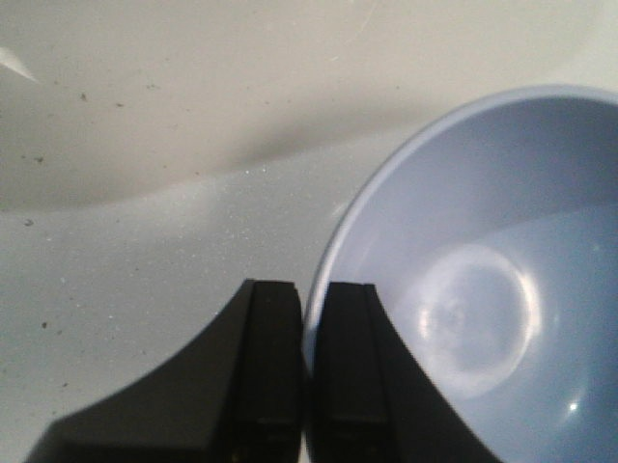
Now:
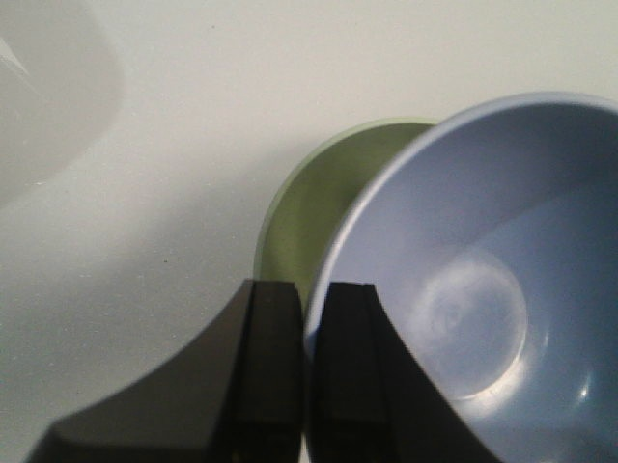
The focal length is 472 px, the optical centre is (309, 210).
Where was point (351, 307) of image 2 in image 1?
on the gripper
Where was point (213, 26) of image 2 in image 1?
out of view
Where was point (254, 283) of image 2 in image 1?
on the gripper
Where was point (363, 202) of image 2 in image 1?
moved
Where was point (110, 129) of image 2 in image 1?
[583, 72]
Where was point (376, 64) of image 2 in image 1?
out of view
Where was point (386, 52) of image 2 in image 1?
out of view
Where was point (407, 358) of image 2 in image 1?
on the gripper
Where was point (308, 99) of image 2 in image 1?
out of view
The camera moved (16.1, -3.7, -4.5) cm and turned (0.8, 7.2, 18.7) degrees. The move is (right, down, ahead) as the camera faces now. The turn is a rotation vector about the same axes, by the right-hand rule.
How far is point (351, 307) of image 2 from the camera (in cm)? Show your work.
In image 1: it moves with the camera, so can't triangulate
Estimated depth: about 10.5 cm
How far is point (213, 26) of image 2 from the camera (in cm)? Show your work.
In image 1: out of view, so can't triangulate
Estimated depth: about 25.6 cm
